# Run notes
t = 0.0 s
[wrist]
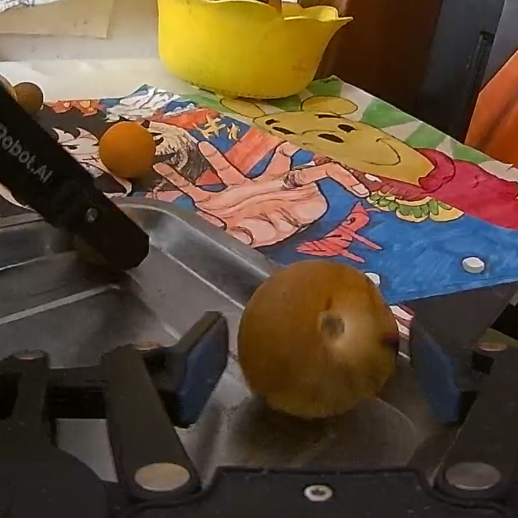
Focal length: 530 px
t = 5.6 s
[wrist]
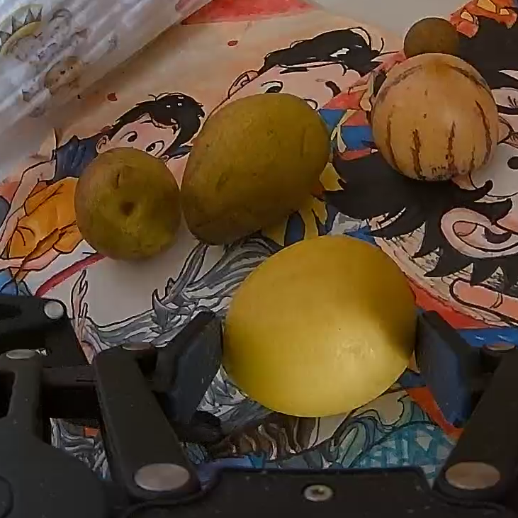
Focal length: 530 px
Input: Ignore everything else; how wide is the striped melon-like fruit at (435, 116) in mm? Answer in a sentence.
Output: In reality, the striped melon-like fruit at (435, 116) is 49 mm wide.
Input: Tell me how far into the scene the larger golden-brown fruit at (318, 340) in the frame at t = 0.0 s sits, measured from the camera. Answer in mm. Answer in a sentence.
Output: The depth of the larger golden-brown fruit at (318, 340) in the frame at t = 0.0 s is 125 mm.
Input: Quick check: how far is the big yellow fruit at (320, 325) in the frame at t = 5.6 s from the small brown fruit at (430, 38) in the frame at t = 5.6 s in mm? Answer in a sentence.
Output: A straight line from the big yellow fruit at (320, 325) in the frame at t = 5.6 s to the small brown fruit at (430, 38) in the frame at t = 5.6 s would be 180 mm long.
